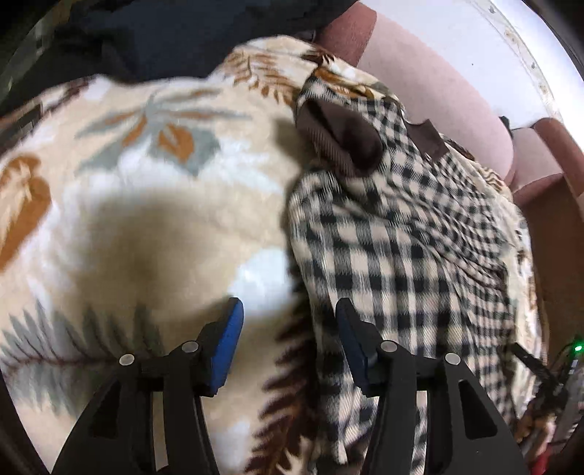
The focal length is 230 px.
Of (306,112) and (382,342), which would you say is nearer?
(382,342)

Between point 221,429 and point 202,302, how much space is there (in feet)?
0.248

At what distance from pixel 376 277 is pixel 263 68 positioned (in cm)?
30.0

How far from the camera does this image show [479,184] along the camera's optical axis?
40.9 centimetres

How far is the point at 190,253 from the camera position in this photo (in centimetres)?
12.0

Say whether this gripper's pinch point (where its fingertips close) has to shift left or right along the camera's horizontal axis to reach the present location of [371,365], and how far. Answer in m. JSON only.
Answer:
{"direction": "right", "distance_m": 0.029}

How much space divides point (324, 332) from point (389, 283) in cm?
7.2

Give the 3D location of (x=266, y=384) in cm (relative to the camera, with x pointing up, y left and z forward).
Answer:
(-7.9, 1.3, 11.1)

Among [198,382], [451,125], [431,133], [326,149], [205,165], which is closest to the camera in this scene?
[198,382]

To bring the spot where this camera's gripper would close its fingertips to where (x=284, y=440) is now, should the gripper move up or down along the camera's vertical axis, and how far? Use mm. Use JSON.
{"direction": "down", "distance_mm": 83}

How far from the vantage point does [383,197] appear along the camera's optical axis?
179 mm

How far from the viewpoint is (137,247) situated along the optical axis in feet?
0.355

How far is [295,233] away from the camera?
0.152 m

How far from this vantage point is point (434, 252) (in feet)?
0.620

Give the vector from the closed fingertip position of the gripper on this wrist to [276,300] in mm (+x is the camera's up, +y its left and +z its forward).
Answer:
(2, 8, 4)

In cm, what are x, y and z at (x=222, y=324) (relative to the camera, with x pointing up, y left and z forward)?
(-3.4, 3.0, 9.1)

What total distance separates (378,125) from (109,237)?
33.4cm

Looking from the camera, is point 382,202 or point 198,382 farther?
point 382,202

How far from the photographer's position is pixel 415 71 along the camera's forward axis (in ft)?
1.122

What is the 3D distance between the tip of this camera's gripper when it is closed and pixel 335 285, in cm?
3.4

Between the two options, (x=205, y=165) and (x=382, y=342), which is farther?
(x=205, y=165)

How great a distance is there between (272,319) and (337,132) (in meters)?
0.160

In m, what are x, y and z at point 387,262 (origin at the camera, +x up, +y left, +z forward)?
(-0.014, -0.076, 0.166)

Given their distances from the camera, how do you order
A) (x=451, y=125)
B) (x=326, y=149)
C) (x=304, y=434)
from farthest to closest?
(x=451, y=125), (x=326, y=149), (x=304, y=434)

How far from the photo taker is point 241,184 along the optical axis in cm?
15.4

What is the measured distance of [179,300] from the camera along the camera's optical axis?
0.109 metres

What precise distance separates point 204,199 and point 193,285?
2.14 inches
